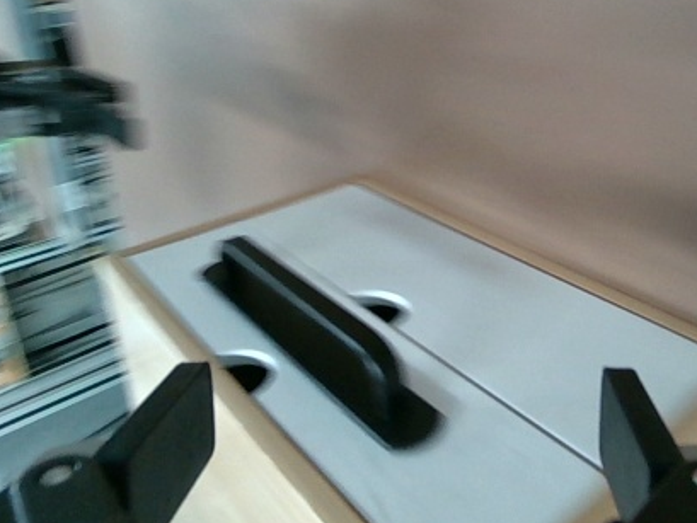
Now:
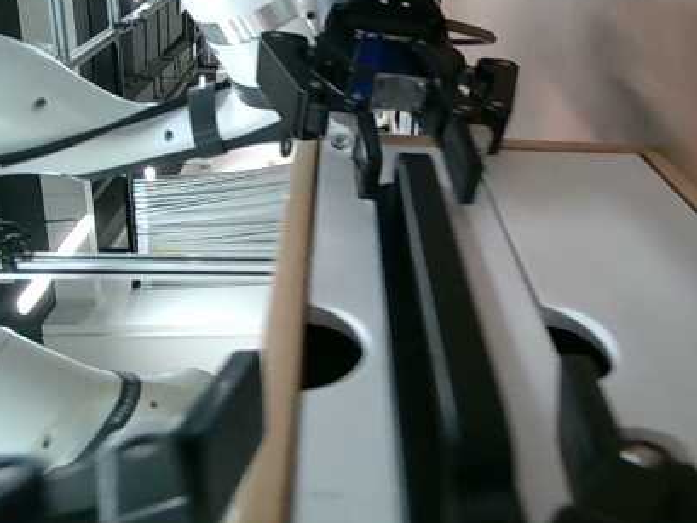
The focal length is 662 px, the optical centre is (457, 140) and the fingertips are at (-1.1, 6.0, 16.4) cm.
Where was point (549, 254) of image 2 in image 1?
[334, 269]
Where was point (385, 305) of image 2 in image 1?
[264, 335]
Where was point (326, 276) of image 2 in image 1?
[214, 336]
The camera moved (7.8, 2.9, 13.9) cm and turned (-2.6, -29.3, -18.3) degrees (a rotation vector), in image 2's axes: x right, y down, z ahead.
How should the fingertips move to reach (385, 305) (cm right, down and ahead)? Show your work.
Match in image 1: (264, 335)
Lens distortion: small
Corrected for the turn = (264, 335) rotated by (2.6, 29.3, 18.3) degrees = (560, 283)
Shift in x = 560 - 385 = 175 px
Pixels from centre = 560 - 457 = 103 px
Depth = (focal length · move right - pixels from centre · move ahead) / shift = (662 · 7.8 - 103 · 13.9) / 175 = (5163.6 - 1431.7) / 175 = 3731.9 / 175 = 21.3 cm
Right of the camera = (x - centre x) · depth / focal length = (385 - 457) · 21.3 / 662 = -2.3 cm
Down from the camera = (y - centre y) · depth / focal length = (305 - 140) · 21.3 / 662 = 5.3 cm
From the fingertips = (right, down, depth) - fingertips = (-2.3, 5.3, 21.3) - (-1.1, 6.0, 16.4) = (-1.2, -0.7, 4.9) cm
Is that point where the fingertips would close? no
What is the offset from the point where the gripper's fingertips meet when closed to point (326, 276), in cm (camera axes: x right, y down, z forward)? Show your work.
Match in image 1: (214, 336)
Lens distortion: small
Corrected for the turn = (214, 336) rotated by (2.6, 29.3, 18.3) degrees = (518, 264)
Shift in x = 518 - 326 = 192 px
Pixels from centre = 518 - 457 = 61 px
Depth = (focal length · move right - pixels from centre · move ahead) / shift = (662 · 7.8 - 61 · 13.9) / 192 = (5163.6 - 847.9) / 192 = 4315.7 / 192 = 22.5 cm
Right of the camera = (x - centre x) · depth / focal length = (326 - 457) · 22.5 / 662 = -4.5 cm
Down from the camera = (y - centre y) · depth / focal length = (276 - 140) · 22.5 / 662 = 4.6 cm
From the fingertips = (right, down, depth) - fingertips = (-4.5, 4.6, 22.5) - (-1.1, 6.0, 16.4) = (-3.4, -1.4, 6.1) cm
Is that point where the fingertips would close? no
